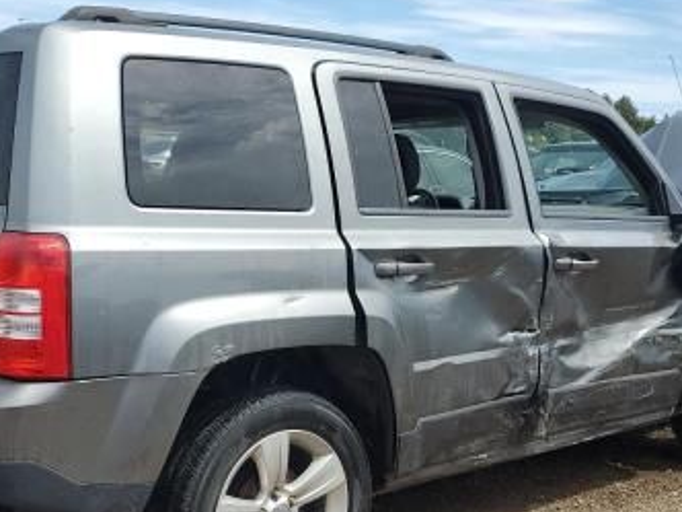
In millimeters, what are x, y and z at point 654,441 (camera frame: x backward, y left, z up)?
(-5779, -1711, -1013)

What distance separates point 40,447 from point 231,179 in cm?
99

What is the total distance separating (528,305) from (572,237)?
38cm

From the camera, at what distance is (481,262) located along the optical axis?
12.6 feet

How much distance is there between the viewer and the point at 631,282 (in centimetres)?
453

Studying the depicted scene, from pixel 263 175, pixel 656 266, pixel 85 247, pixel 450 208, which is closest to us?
pixel 85 247

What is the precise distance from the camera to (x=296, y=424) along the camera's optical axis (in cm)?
329

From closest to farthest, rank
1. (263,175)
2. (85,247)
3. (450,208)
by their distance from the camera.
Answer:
(85,247)
(263,175)
(450,208)

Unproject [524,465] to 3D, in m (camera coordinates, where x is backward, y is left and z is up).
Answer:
(-5.27, -0.92, -1.05)

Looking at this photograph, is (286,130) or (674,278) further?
(674,278)

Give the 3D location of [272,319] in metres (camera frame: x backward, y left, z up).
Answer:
(-3.17, 0.21, -0.19)

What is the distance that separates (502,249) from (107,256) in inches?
64.5

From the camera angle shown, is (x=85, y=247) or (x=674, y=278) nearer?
(x=85, y=247)

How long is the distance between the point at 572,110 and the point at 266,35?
155cm

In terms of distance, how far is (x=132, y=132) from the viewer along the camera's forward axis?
3.01 m

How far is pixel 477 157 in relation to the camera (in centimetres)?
410

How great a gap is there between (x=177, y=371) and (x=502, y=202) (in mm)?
1619

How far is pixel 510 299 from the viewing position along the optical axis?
3.97 meters

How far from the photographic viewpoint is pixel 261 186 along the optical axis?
130 inches

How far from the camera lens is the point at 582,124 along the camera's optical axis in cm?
460

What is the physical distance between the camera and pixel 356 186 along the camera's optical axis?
3.53 m

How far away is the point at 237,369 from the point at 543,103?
1.85 metres
